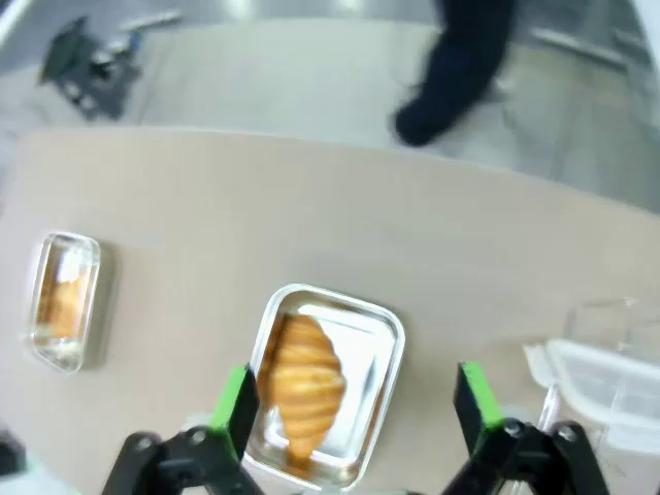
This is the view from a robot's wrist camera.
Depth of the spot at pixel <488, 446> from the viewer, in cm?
8.9

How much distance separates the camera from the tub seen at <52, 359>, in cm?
43.2

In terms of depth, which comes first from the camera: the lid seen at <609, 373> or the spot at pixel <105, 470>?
lid seen at <609, 373>

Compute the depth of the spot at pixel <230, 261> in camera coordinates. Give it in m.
0.418

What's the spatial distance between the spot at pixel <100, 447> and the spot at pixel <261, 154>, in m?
0.464

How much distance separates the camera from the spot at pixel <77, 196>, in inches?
19.3

